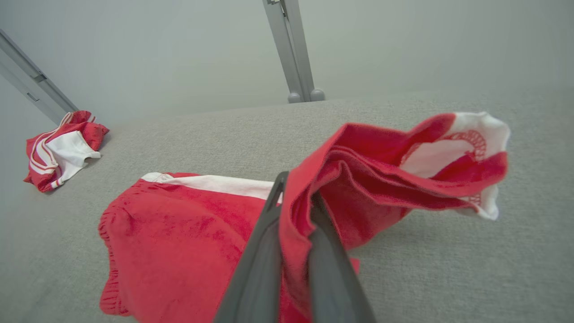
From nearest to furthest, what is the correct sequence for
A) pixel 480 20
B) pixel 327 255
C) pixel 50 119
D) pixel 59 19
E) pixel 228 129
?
pixel 327 255, pixel 228 129, pixel 480 20, pixel 59 19, pixel 50 119

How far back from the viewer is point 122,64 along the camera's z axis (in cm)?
72.8

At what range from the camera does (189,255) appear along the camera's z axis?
0.152 m

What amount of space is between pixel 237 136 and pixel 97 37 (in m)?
0.716

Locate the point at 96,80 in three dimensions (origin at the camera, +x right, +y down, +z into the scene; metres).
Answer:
(-0.717, -0.301, 0.805)

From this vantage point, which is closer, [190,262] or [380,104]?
[190,262]

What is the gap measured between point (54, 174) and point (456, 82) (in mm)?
883

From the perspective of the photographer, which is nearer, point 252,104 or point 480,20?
point 480,20

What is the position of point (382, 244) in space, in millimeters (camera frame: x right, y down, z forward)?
(73, 64, 167)

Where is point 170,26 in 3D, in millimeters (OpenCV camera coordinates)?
(-320, -367, 596)

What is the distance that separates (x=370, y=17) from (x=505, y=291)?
0.535 m

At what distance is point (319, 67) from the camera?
59.5 cm

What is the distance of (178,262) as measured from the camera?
0.486 ft

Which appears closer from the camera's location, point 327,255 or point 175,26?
point 327,255

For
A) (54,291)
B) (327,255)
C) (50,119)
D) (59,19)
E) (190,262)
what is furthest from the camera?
(50,119)

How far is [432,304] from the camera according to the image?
0.445 feet

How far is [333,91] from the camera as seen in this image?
0.635 metres

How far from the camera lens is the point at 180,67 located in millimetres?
688

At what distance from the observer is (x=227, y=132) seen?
13.54 inches

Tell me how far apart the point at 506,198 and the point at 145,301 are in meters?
0.269

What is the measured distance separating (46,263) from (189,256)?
0.256 meters

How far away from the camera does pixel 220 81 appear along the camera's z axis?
2.272 feet

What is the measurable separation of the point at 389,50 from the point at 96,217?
0.644 m
